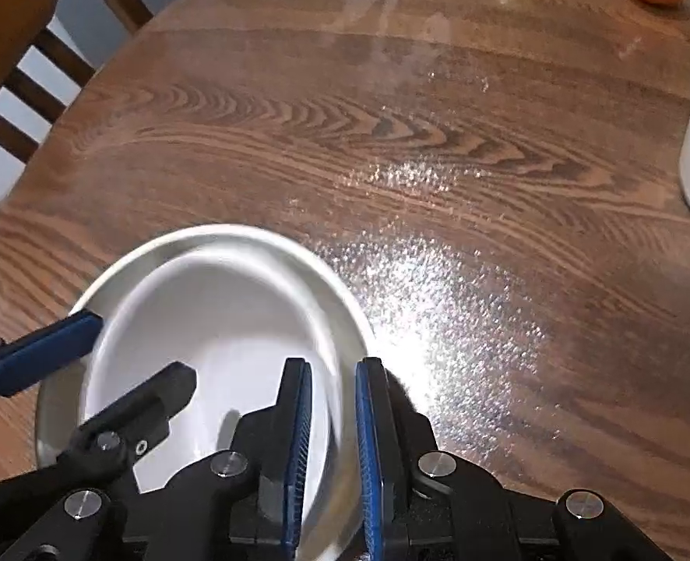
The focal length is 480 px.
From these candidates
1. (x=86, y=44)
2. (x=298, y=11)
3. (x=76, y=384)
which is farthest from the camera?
(x=86, y=44)

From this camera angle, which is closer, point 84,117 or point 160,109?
point 160,109

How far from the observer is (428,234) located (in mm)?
224

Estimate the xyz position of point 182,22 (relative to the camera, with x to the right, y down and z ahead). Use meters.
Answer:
(-0.151, -0.237, 0.380)

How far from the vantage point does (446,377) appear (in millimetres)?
193

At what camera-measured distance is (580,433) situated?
0.169 m

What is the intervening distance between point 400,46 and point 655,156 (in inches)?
6.95

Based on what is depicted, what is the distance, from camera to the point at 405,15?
0.306 metres

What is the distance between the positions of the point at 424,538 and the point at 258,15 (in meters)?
0.394

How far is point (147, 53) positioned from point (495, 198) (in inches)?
13.05

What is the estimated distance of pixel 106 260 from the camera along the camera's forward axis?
26.6cm

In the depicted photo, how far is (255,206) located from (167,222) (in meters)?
0.057

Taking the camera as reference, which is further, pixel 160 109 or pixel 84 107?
pixel 84 107

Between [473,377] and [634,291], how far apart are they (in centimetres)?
8.4

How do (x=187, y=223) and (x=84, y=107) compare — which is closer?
(x=187, y=223)

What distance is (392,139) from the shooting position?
255 mm

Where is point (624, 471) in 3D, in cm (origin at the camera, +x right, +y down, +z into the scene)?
(11.1, 7.8, 15.7)

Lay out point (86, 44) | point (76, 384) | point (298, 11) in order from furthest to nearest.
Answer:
point (86, 44)
point (298, 11)
point (76, 384)

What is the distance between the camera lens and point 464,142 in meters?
0.243

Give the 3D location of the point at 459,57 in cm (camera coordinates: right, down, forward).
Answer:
(7.3, -14.0, 27.5)

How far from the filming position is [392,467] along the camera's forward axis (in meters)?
0.082

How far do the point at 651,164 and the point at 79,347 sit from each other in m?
0.279

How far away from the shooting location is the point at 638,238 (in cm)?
19.7
